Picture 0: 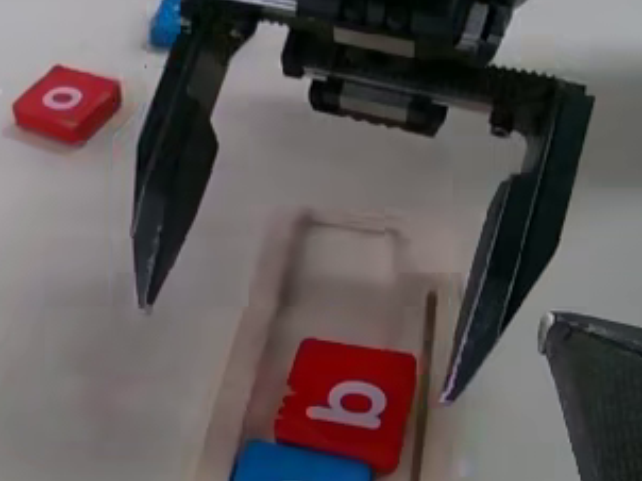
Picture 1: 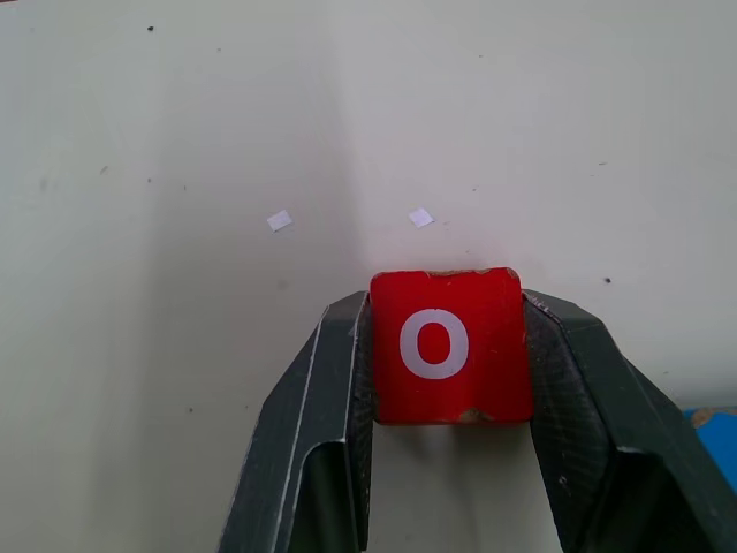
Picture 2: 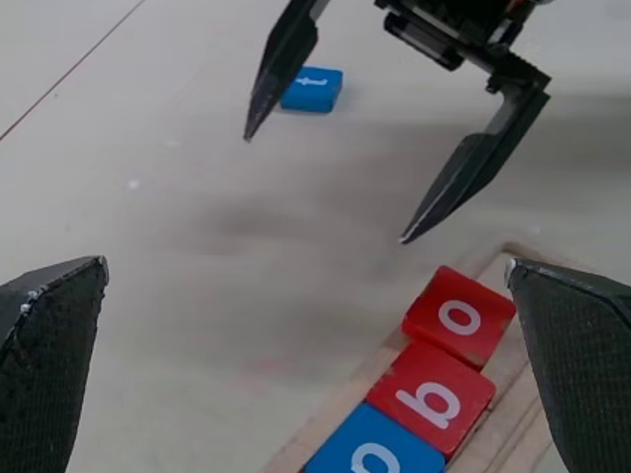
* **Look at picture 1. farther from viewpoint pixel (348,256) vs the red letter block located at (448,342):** pixel (348,256)
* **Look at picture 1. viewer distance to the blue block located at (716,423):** 3.1 inches
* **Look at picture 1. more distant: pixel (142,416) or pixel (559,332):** pixel (142,416)
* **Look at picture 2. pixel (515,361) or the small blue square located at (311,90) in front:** pixel (515,361)
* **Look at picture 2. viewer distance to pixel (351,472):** 7.0 inches
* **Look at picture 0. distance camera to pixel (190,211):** 8.9 inches
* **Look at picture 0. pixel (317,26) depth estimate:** 7.8 inches
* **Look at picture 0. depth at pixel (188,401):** 8.5 inches
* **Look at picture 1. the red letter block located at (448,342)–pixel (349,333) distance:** 1.0 inches
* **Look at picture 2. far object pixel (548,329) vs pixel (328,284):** pixel (328,284)
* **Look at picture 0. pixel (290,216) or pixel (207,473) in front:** pixel (207,473)
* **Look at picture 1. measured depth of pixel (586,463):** 2.5 inches
